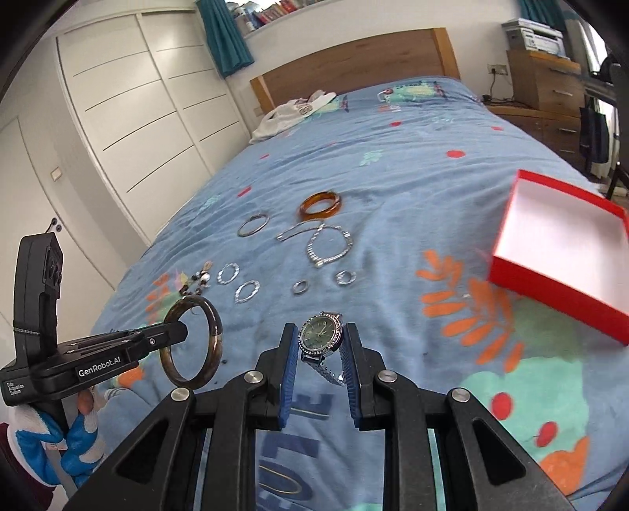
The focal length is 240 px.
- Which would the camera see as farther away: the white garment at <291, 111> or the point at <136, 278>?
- The white garment at <291, 111> is the farther one.
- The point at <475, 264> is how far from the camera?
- I'd estimate 225mm.
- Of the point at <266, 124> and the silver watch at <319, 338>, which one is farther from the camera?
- I think the point at <266, 124>.
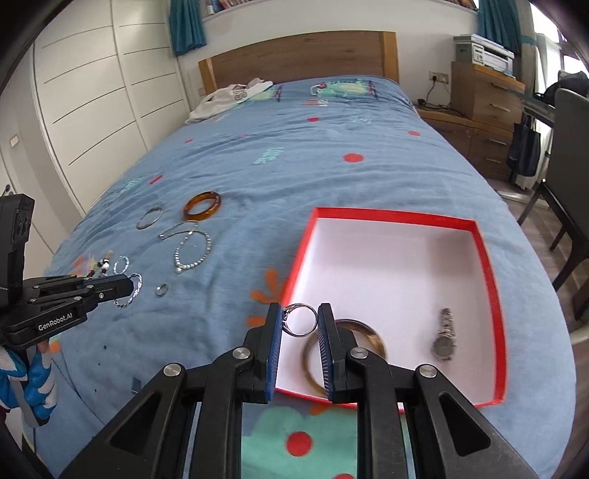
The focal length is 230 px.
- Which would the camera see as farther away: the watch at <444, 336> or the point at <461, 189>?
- The point at <461, 189> is the farther one.
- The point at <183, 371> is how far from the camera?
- I'd estimate 61mm.
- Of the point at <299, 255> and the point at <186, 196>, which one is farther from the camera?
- I think the point at <186, 196>.
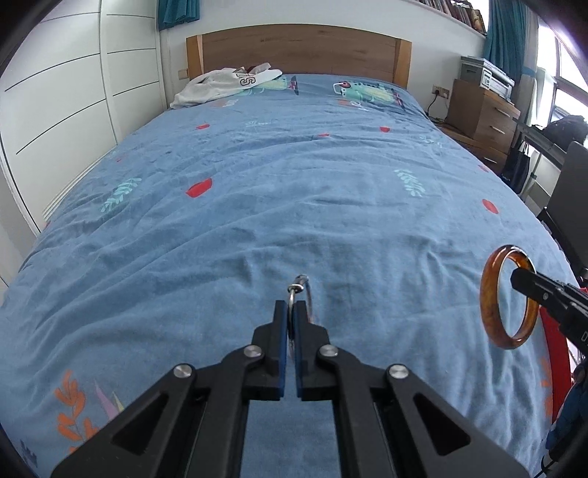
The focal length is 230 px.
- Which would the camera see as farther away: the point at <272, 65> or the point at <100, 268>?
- The point at <272, 65> is the farther one.
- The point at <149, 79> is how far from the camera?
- I'd estimate 1028mm.
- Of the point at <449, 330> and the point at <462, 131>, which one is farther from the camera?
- I think the point at <462, 131>.
